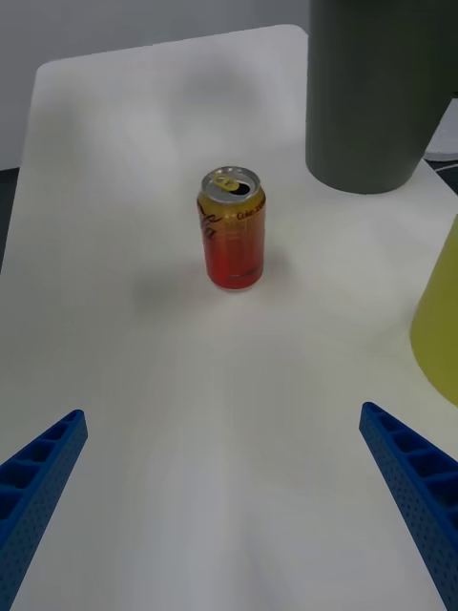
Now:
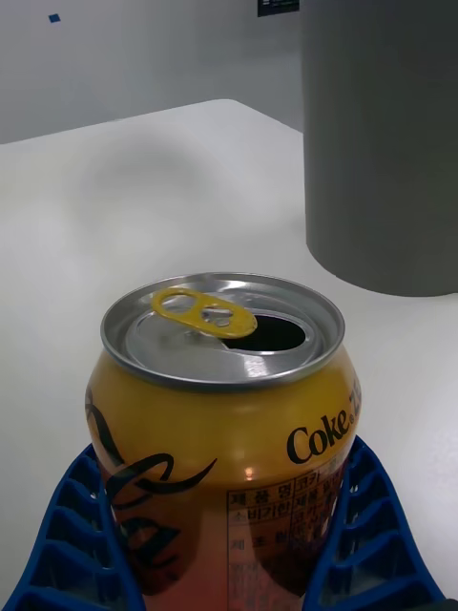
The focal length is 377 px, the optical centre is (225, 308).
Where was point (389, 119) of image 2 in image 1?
[338, 90]
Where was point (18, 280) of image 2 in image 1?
[134, 154]
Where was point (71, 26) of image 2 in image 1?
out of view
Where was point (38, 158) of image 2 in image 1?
[141, 68]
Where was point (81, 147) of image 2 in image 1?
[172, 61]
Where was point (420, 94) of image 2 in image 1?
[350, 80]
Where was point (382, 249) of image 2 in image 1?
[336, 162]
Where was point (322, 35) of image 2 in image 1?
[314, 38]
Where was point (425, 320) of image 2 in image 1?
[352, 205]
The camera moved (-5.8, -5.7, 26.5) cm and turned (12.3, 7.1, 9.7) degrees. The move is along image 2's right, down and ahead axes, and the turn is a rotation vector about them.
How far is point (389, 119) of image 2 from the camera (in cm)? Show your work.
Match in image 1: (338, 90)
Lens distortion: small
Corrected for the turn = (338, 90) rotated by (-12.3, -7.1, -9.7) degrees = (253, 181)
Parallax in x = 253 − 389 = -136 px
Pixels from centre = 253 − 225 = 28 px
Depth = (focal length × move right − pixels from centre × move ahead) ÷ parallax = (377 × (-5.8) − 28 × 26.5) ÷ (-136) = (-2186.6 − 742) ÷ (-136) = -2928.6 ÷ (-136) = 21.5 cm
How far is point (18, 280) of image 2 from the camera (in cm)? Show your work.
Match in image 1: (134, 154)
Lens distortion: small
Corrected for the turn = (134, 154) rotated by (-12.3, -7.1, -9.7) degrees = (72, 258)
Parallax in x = 72 − 18 = 54 px
Pixels from centre = 72 − 225 = -153 px
Depth = (focal length × move right − pixels from centre × move ahead) ÷ parallax = (377 × (-5.8) − (-153) × 26.5) ÷ 54 = (-2186.6 − (-4054.5)) ÷ 54 = 1867.9 ÷ 54 = 34.6 cm
